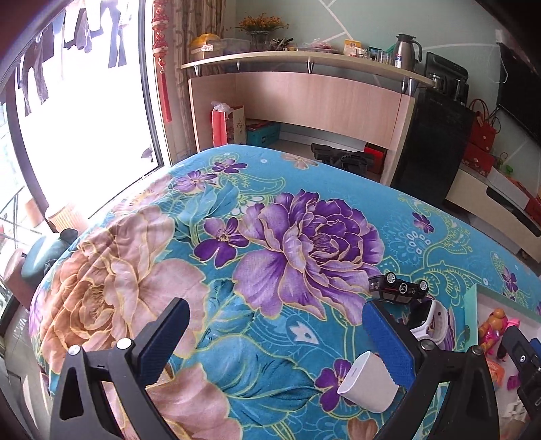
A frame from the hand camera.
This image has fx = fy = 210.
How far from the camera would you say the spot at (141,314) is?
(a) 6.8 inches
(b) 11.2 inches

(a)

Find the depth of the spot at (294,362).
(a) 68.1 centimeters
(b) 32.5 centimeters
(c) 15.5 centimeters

(c)

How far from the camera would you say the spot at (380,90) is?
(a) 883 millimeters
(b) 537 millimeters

(a)

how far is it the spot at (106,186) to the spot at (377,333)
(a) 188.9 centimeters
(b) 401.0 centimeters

(a)

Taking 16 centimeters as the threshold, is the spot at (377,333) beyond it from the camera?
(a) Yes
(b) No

(b)

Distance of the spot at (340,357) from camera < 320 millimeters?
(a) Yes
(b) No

(a)

